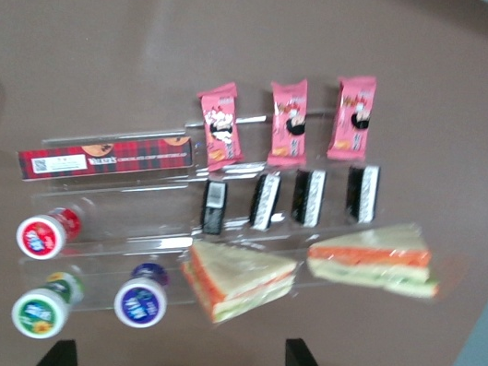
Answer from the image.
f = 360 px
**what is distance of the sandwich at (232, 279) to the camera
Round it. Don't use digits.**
thirty-nine centimetres

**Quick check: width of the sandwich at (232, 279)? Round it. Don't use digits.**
thirteen centimetres

